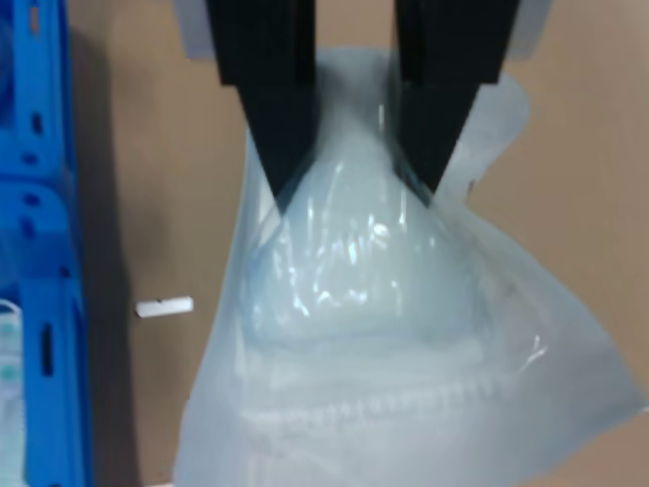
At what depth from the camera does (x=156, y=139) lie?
35.7cm

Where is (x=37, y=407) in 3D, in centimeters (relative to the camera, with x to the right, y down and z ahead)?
(-10.6, 6.1, 24.7)

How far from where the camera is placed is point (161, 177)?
350mm

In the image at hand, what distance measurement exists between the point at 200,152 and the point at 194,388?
0.414 feet

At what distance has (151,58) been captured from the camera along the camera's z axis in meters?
0.374

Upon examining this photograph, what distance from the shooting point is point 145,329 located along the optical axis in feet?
1.058

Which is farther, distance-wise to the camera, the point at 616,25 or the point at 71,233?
the point at 616,25

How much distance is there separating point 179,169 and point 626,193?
0.238m

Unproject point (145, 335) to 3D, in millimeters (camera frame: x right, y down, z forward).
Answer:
(-87, 45, 321)

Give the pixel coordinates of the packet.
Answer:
(370, 343)

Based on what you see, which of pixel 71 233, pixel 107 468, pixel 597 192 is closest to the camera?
pixel 71 233

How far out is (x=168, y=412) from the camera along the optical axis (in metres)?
0.310

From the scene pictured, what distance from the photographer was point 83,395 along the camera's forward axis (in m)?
0.262

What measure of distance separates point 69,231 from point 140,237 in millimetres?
97

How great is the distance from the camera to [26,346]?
25.4 centimetres

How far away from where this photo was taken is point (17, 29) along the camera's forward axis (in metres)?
0.303

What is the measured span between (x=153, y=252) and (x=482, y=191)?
17.4 centimetres

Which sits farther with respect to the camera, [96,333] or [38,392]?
[96,333]
